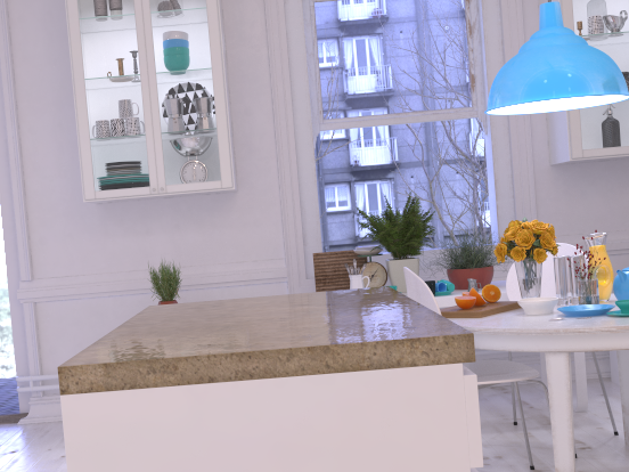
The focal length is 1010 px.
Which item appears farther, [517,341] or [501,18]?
[501,18]

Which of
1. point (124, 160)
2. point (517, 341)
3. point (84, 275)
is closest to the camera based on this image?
point (517, 341)

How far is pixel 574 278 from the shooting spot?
3935 millimetres

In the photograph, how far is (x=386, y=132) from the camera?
9204 mm

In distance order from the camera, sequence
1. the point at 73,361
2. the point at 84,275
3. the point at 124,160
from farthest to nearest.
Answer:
the point at 84,275 > the point at 124,160 > the point at 73,361

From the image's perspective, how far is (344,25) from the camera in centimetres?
599

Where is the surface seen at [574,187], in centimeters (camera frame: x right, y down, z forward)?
(149, -27, 590)

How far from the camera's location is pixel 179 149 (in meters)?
5.41

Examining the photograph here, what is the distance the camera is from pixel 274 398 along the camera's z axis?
1.58 m

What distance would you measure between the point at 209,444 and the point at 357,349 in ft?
0.91

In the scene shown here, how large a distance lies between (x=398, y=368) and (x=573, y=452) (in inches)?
74.9

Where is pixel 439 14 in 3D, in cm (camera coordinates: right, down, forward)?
(72, -129, 601)

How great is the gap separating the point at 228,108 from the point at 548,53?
80.4 inches

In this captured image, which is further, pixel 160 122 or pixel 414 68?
pixel 414 68

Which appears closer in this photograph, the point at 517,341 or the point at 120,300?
the point at 517,341

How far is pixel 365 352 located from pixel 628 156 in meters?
4.40

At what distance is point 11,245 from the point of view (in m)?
5.82

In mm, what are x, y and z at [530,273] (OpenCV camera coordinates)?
(833, 145, 3966)

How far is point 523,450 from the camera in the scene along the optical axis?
427cm

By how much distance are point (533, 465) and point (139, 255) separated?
2.74m

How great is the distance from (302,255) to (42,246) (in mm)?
1508

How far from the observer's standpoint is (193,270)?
581 centimetres

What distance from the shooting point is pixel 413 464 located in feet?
5.20
